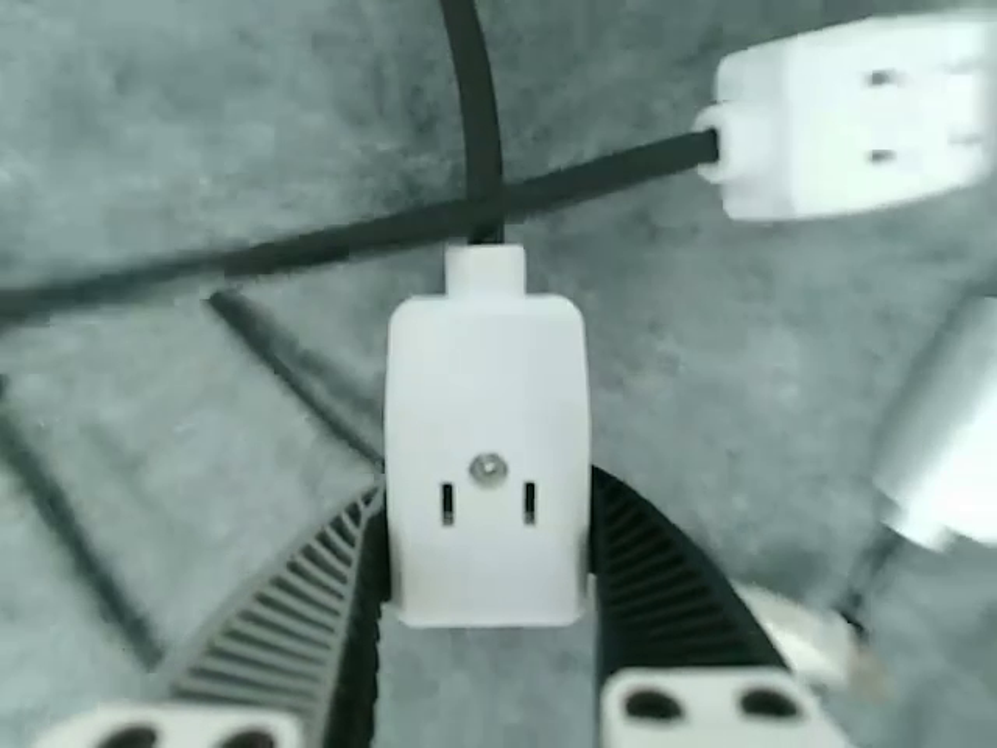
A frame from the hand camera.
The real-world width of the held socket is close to 31 millimetres.
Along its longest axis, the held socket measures 59 millimetres.
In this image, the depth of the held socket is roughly 107 millimetres.
